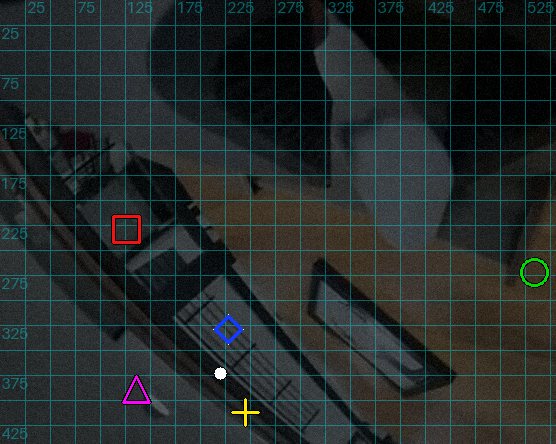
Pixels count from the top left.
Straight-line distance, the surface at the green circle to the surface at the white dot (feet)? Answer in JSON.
{"value_ft": 2.5}
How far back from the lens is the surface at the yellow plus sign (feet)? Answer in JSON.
{"value_ft": 2.6}
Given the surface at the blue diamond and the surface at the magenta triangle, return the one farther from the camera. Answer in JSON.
{"value": "surface at the blue diamond"}
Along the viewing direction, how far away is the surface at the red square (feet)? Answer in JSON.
{"value_ft": 23.1}
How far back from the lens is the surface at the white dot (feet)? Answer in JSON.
{"value_ft": 2.5}
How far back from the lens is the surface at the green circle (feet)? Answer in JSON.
{"value_ft": 0.6}
